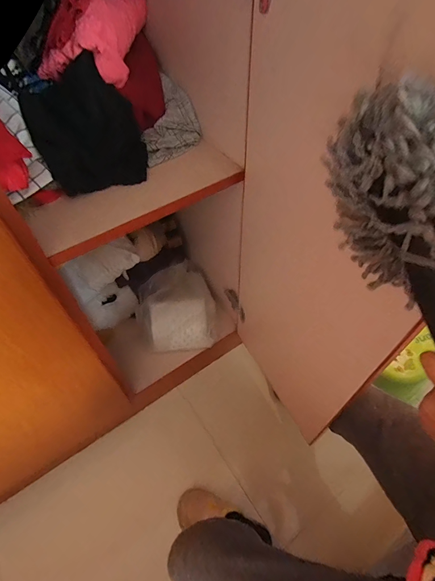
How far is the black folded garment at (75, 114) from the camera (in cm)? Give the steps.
Edges: (72, 61), (142, 182)
Physical size ≈ 25.6 cm
Apparent size = √((142 − 72)² + (182 − 61)²) = 140 px
Focal length ≈ 320 px
Depth = focal length × physical size ÷ apparent size = 320 × 25.6 ÷ 140 = 58.5 cm
